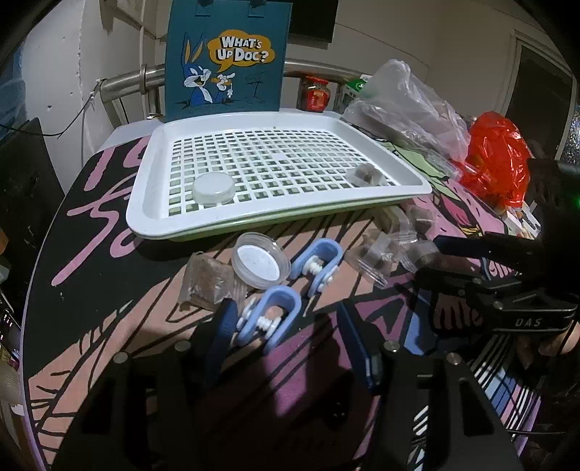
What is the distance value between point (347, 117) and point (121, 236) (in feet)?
1.673

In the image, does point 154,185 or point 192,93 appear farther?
point 192,93

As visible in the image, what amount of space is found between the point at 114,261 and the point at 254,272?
0.401 ft

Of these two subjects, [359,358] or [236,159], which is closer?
[359,358]

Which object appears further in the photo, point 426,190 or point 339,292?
point 426,190

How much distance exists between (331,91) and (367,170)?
0.517 meters

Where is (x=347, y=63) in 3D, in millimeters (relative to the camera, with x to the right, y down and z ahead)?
(492, -1509, 1344)

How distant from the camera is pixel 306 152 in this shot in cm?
28.3

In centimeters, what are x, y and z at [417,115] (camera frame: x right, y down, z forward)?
(29.7, -29.6, 38.4)

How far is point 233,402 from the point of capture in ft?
0.313

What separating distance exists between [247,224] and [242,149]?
160mm

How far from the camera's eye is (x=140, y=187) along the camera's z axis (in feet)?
0.500

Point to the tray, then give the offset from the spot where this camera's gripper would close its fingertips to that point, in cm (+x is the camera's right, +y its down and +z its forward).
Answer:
(145,203), offset (-10.9, -6.7, 1.3)

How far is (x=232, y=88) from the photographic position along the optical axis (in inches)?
14.97

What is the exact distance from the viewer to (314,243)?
0.156 metres

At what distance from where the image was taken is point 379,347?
7.3 cm

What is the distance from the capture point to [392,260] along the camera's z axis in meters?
0.169

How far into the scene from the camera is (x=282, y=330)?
4.45 inches

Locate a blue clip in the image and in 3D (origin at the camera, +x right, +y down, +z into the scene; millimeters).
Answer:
(270, 322), at (-10, 43, 119)
